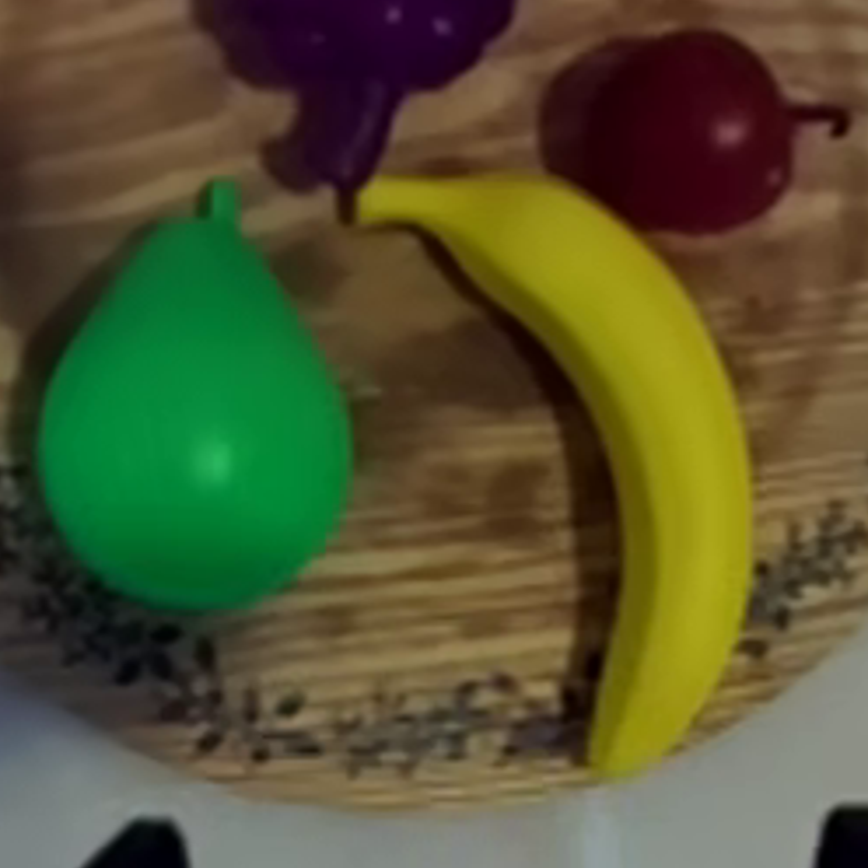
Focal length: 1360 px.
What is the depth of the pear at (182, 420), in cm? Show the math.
Actual size ≈ 7.0 cm
Edges: (36, 497), (321, 347)
Apparent size = √((321 - 36)² + (497 - 347)²) = 322 px
Distance = focal length × actual size / apparent size = 1360 × 7.0 / 322 = 29.6 cm
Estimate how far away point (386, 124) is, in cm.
29.0
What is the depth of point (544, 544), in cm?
35.0
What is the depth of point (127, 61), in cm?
30.1
